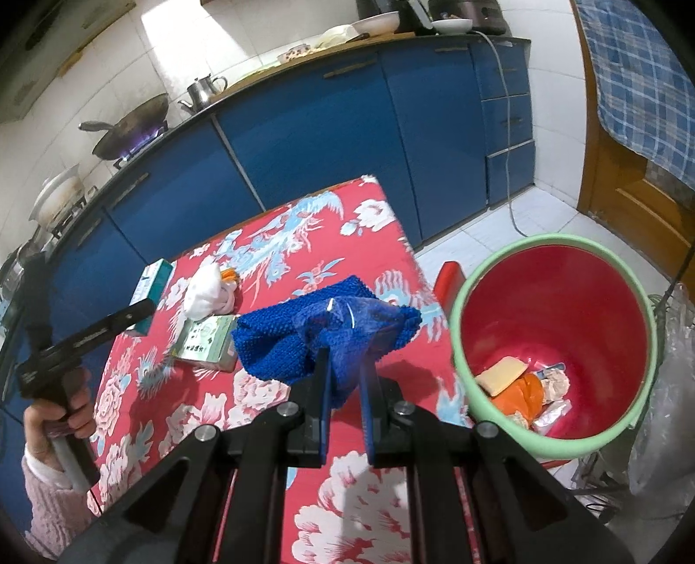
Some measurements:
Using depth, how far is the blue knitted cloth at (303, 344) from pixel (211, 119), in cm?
64.3 centimeters
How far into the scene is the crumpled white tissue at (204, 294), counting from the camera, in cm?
26.8 centimeters
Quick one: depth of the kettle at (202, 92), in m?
0.702 meters
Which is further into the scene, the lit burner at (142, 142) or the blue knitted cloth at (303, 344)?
the lit burner
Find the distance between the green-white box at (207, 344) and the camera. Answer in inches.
9.7 inches
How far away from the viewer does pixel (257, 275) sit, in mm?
340 millimeters
